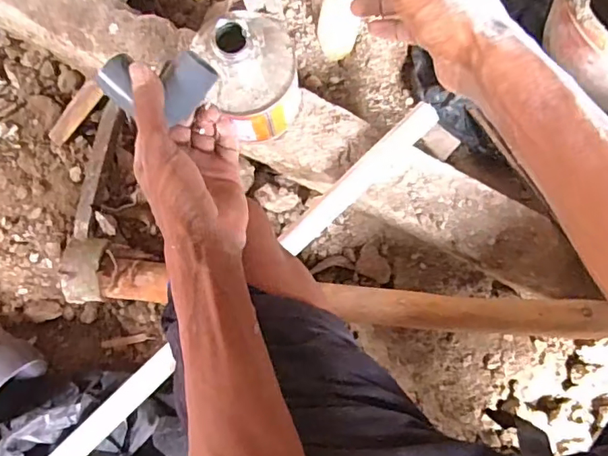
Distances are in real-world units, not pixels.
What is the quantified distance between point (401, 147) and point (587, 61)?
0.216 meters

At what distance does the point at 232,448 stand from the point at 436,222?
1.124 ft

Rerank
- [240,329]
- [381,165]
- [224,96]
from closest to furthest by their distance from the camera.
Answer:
[240,329] → [224,96] → [381,165]

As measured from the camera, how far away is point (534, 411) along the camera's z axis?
586 mm

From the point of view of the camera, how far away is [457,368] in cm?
59.2

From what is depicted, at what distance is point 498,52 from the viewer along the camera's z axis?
1.056 ft

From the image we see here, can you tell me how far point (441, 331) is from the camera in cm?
60.4

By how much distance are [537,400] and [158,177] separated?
0.487 m

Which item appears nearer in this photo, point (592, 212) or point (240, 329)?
point (592, 212)

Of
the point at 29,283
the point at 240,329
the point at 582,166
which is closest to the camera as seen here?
the point at 582,166

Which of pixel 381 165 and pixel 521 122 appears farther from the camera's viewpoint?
pixel 381 165

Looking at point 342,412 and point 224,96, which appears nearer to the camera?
point 342,412

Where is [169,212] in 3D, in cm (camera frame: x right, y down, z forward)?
(-9.2, -1.1, 36.7)

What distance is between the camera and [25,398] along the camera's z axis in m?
0.598

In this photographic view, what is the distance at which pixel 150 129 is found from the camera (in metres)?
0.369

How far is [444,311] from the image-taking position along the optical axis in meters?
0.538

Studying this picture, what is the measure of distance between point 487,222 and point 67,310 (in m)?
0.494

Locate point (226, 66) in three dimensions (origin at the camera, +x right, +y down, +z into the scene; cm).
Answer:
(-7.3, -15.0, 50.3)

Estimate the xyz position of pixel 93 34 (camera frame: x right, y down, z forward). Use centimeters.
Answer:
(-23.5, -21.5, 60.1)

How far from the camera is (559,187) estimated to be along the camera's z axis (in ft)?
1.048

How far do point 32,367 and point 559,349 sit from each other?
0.595 meters

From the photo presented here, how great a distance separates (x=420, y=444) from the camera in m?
0.362

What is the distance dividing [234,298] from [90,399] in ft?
0.933
